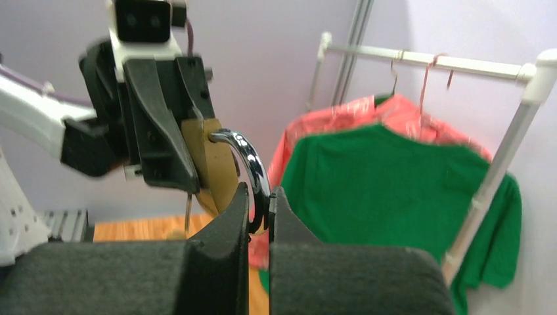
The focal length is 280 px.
line length pixel (x=41, y=34) to pixel (x=93, y=209) (mm): 446
pixel (x=527, y=46) camera distance (mm): 506
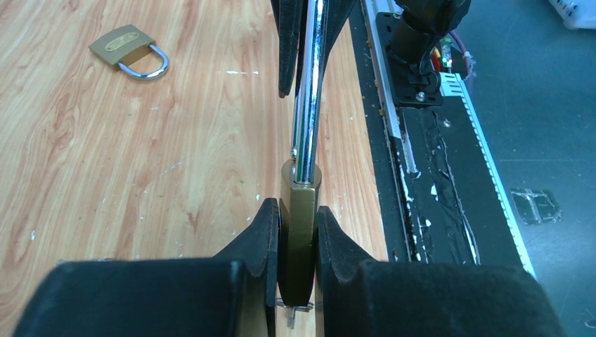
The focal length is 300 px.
line length pixel (x=150, y=71) to pixel (x=131, y=70) (mm): 23
pixel (x=453, y=25) camera distance (mm): 371
